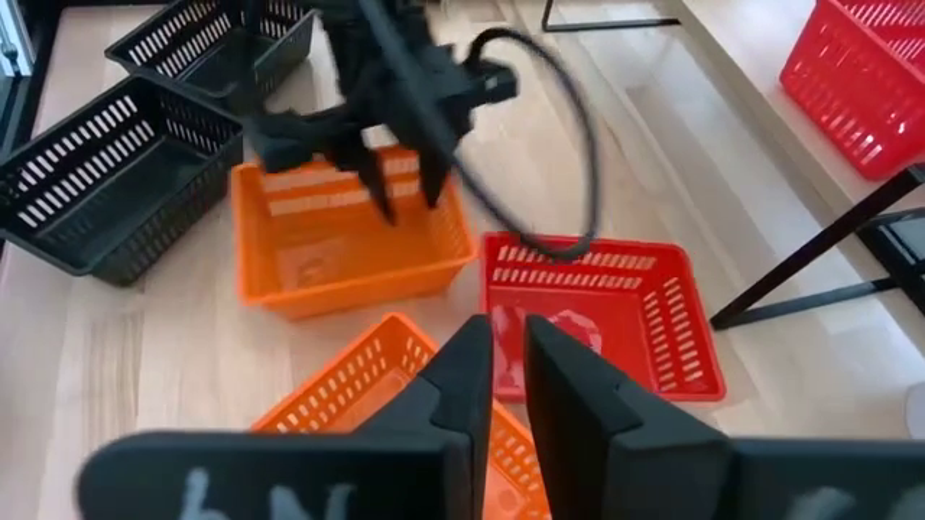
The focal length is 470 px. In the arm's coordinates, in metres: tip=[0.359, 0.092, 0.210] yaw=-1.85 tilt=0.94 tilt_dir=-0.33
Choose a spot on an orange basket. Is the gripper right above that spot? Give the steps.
Orange basket: at (328, 260)
Going straight down, the gripper lands at: (450, 479)
Gap right in the image ≈ -0.098 m
Gap up in the image ≈ 0.153 m
Image right, in the arm's axes = (cos(yaw), sin(yaw)) = (cos(-1.85), sin(-1.85)) = (-0.276, -0.961)
Image up, in the arm's axes = (-sin(yaw), cos(yaw)) = (0.961, -0.276)
Move = gap right * image right + gap up * image up = -0.098 * (-0.276, -0.961) + 0.153 * (0.961, -0.276) = (0.174, 0.052) m
Target = tip + move = (0.359, 0.092) + (0.174, 0.052) = (0.533, 0.144) m
Distance to move = sqrt(0.174^2 + 0.052^2) = 0.182 m
Lined up (within 0.02 m)? 0.182 >= 0.02, so no
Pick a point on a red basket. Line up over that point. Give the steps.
Red basket: at (853, 77)
Going straight down, the gripper lands at: (450, 479)
Gap right in the image ≈ 0.222 m
Gap up in the image ≈ 0.193 m
Image right, in the arm's axes = (cos(yaw), sin(yaw)) = (cos(-1.85), sin(-1.85)) = (-0.276, -0.961)
Image up, in the arm's axes = (-sin(yaw), cos(yaw)) = (0.961, -0.276)
Move = gap right * image right + gap up * image up = 0.222 * (-0.276, -0.961) + 0.193 * (0.961, -0.276) = (0.124, -0.267) m
Target = tip + move = (0.359, 0.092) + (0.124, -0.267) = (0.483, -0.175) m
Distance to move = sqrt(0.124^2 + (-0.267)^2) = 0.294 m
Lined up before the move (within 0.02 m)? 0.294 >= 0.02, so no
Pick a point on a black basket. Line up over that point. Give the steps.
Black basket: at (117, 179)
Going straight down, the gripper lands at: (450, 479)
Gap right in the image ≈ -0.278 m
Gap up in the image ≈ 0.216 m
Image right, in the arm's axes = (cos(yaw), sin(yaw)) = (cos(-1.85), sin(-1.85)) = (-0.276, -0.961)
Image up, in the arm's axes = (-sin(yaw), cos(yaw)) = (0.961, -0.276)
Move = gap right * image right + gap up * image up = -0.278 * (-0.276, -0.961) + 0.216 * (0.961, -0.276) = (0.284, 0.208) m
Target = tip + move = (0.359, 0.092) + (0.284, 0.208) = (0.643, 0.300) m
Distance to move = sqrt(0.284^2 + 0.208^2) = 0.352 m
Lined up before the move (within 0.02 m)? 0.352 >= 0.02, so no
